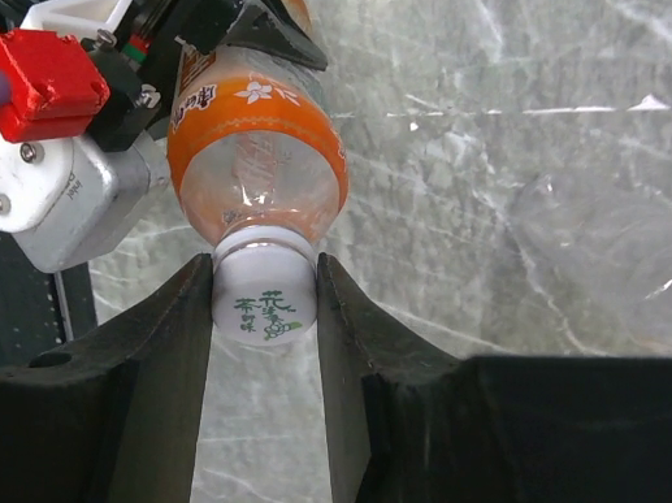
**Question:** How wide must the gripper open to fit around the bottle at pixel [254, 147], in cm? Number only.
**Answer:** 5.7

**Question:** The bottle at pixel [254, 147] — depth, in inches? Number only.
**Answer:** 6.3

